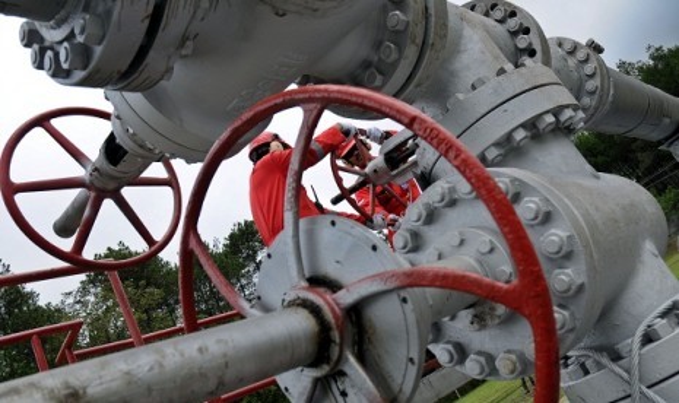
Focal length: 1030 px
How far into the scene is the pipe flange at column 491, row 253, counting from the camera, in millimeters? about 3317mm
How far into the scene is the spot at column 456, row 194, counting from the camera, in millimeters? about 3468mm
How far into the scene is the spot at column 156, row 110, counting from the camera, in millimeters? about 3486mm
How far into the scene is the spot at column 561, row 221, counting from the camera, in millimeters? about 3314mm
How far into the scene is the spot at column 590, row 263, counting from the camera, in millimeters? about 3308mm
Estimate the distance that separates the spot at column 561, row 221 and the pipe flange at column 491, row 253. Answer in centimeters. about 24.8cm
